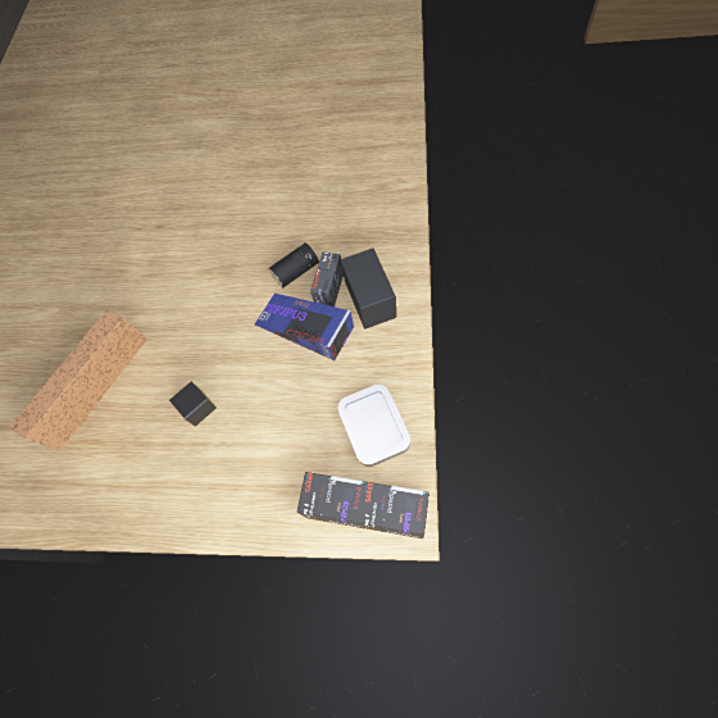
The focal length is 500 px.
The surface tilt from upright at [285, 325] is 70 degrees.
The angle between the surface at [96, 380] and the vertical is 0 degrees.
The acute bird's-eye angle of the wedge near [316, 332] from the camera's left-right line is 28 degrees.
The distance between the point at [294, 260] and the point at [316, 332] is 4.4 inches.
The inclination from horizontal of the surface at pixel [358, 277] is 0 degrees.
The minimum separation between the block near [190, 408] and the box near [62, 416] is 4.0 inches.
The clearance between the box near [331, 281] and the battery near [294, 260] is 0.4 inches.
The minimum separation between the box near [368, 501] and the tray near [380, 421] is 1.0 inches.
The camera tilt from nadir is 24 degrees.
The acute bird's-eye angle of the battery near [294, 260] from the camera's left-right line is 38 degrees.
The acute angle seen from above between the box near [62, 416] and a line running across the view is 60 degrees.
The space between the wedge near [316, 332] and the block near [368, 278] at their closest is 0.4 inches.
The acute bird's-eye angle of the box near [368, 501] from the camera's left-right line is 10 degrees.
